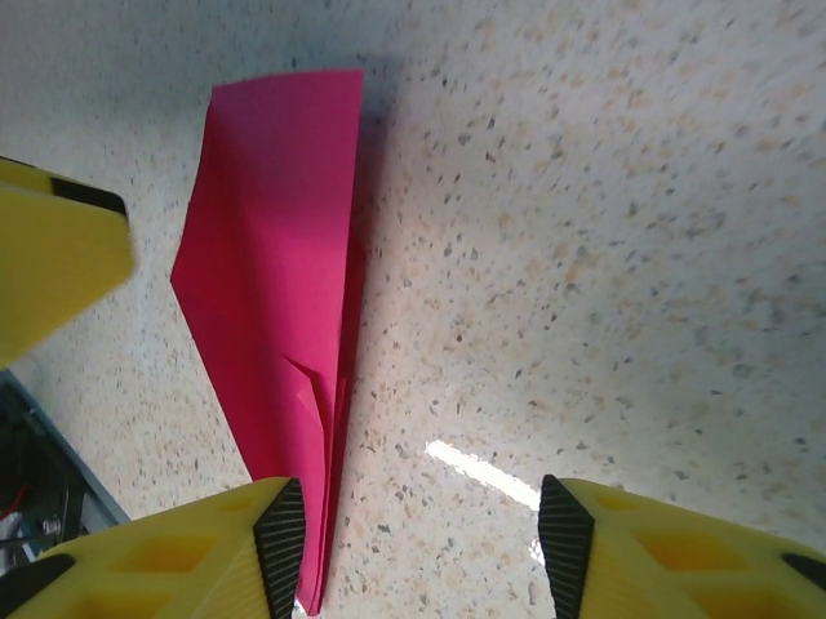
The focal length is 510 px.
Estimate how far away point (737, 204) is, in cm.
11.0
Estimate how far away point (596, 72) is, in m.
0.130
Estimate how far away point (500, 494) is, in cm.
14.5
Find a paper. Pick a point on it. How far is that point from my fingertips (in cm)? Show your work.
Where the fingertips would meet: pixel (422, 502), depth: about 9.3 cm
Paper: pixel (267, 271), depth: about 18.6 cm
Forward = object depth - fingertip depth = 18.6 - 9.3 = 9.3 cm
Right of the fingertips: about -5.5 cm
Down from the fingertips: about -5.1 cm
Distance = sqrt(forward^2 + right^2 + down^2) = sqrt(9.3^2 + (-5.5)^2 + (-5.1)^2) = 11.9 cm
